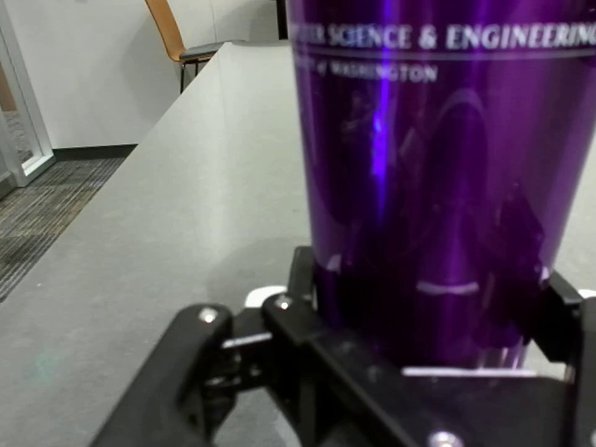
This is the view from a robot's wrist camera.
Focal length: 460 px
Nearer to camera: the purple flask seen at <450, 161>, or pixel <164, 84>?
The purple flask seen at <450, 161>
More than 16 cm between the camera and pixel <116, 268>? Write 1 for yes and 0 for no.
1
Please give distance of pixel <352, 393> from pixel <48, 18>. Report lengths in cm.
322.2 cm
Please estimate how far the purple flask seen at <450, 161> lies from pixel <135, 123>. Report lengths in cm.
311.1 cm
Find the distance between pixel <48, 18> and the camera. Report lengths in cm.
271.5 cm
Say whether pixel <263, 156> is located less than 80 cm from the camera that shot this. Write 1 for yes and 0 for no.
1
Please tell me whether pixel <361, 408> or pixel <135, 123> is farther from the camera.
Pixel <135, 123>
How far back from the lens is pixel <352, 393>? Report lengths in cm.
8.1 cm
